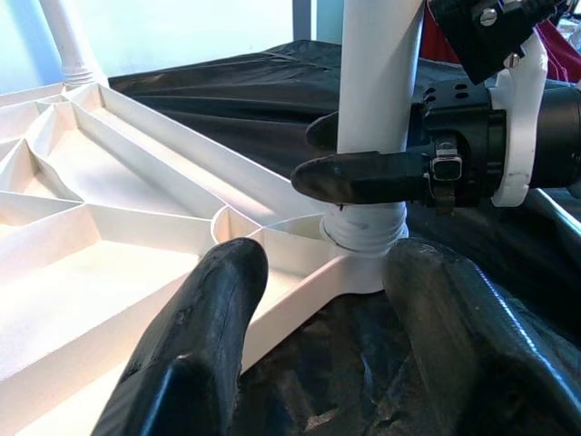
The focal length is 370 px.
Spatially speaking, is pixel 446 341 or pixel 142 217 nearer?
pixel 446 341

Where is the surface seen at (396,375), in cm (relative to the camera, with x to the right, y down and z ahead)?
(4.8, 7.7, 17.7)

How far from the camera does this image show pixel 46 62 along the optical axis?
495 millimetres

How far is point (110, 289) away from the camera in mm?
214

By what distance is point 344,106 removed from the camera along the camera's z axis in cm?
18.2

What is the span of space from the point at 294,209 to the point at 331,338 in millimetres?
94

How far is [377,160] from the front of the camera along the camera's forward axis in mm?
173

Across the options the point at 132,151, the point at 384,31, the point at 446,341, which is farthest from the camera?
the point at 132,151

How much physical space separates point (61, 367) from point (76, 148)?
268mm

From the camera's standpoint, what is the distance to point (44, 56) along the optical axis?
1.613ft

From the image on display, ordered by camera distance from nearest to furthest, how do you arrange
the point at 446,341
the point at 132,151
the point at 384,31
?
1. the point at 446,341
2. the point at 384,31
3. the point at 132,151

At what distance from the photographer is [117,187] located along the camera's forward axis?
0.992 feet

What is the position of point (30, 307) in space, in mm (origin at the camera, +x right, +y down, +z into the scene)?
(-146, 51, 204)

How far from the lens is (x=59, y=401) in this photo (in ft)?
0.519

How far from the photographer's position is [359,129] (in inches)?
7.11

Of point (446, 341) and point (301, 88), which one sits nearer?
point (446, 341)

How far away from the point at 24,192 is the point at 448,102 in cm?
30.7

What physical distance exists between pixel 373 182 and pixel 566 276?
15.3cm

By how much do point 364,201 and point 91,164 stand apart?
271mm

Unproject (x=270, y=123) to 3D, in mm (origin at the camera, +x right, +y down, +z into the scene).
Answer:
(-28, -99, 407)

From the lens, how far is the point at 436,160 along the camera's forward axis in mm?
163

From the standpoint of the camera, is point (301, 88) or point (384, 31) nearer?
point (384, 31)

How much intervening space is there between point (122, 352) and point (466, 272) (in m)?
0.161
